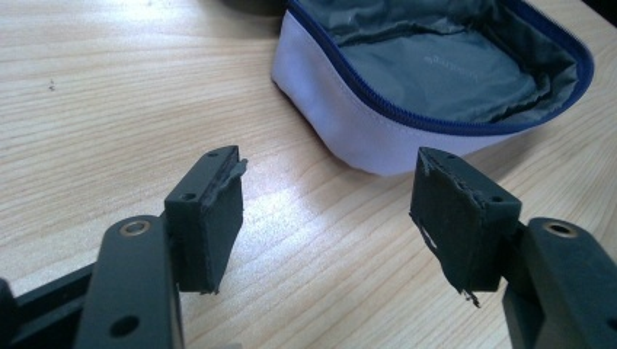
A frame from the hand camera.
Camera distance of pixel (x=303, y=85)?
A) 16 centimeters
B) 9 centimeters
A
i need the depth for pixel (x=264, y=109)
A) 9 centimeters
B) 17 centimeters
B
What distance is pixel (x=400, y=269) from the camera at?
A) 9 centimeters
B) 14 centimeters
B
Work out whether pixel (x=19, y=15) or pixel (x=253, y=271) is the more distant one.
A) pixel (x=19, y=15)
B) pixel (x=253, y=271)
A
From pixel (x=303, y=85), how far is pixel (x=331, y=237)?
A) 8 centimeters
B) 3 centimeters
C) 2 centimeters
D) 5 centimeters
A
